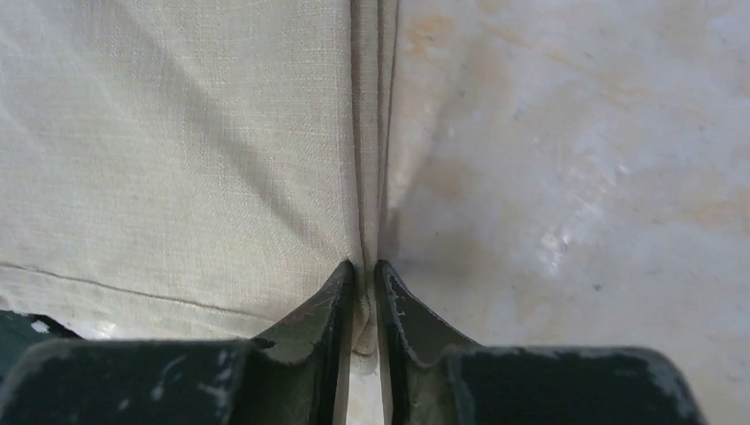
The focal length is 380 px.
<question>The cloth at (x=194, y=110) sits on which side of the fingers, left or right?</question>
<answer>It's left for the cloth at (x=194, y=110).</answer>
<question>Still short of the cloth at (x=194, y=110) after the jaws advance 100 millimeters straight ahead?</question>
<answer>no</answer>
